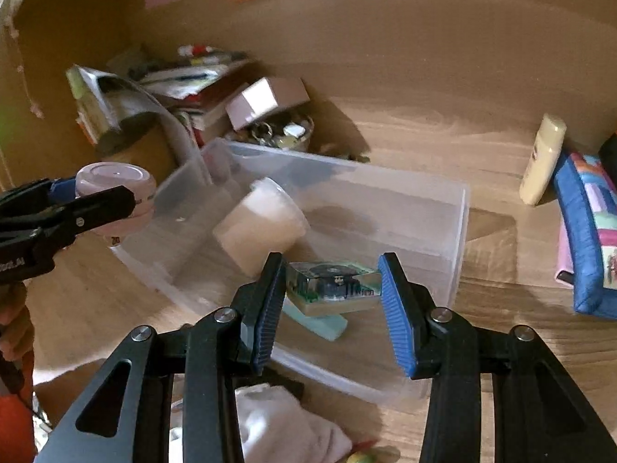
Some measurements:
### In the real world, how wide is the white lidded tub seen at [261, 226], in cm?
About 6.7 cm

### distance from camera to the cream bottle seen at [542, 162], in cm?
About 22.7 cm

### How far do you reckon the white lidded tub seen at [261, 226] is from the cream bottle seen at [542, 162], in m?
About 0.273 m

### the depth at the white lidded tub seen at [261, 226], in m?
About 0.214 m

